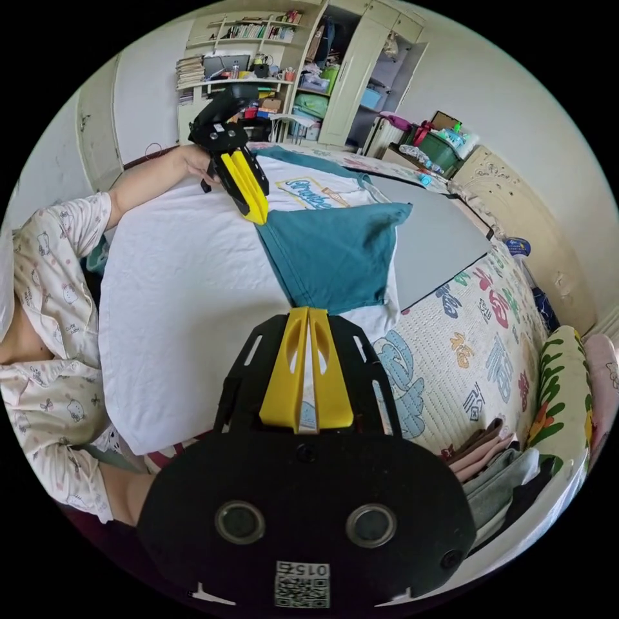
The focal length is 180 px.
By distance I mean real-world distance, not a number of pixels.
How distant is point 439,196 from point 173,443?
61.55 inches

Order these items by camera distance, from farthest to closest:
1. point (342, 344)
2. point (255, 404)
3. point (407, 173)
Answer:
point (407, 173), point (342, 344), point (255, 404)

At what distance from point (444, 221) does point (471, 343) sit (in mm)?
587

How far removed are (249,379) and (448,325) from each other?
1.341ft

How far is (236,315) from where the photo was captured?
233 millimetres

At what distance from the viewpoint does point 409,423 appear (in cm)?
22.1

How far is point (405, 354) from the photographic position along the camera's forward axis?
0.27m

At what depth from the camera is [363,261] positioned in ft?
1.02

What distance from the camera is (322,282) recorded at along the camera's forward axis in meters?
0.28

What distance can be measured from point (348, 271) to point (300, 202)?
0.700 feet

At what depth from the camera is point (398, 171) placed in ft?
2.94

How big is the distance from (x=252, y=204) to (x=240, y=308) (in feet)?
0.61

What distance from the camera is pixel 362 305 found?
0.27m

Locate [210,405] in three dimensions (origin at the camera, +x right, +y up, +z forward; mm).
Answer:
(-113, -105, 180)

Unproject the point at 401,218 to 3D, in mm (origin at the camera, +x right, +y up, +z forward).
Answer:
(248, 255, 410)

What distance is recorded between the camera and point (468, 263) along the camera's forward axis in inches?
18.73

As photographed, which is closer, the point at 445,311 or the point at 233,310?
the point at 233,310

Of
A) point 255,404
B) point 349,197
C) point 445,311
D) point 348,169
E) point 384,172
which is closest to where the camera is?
point 255,404

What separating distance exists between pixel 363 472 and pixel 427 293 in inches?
15.12

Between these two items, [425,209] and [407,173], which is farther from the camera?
[407,173]

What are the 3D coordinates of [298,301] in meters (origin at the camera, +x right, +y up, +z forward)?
(-0.013, 0.019, 0.256)

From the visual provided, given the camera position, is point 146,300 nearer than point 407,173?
Yes

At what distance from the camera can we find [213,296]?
0.779 feet
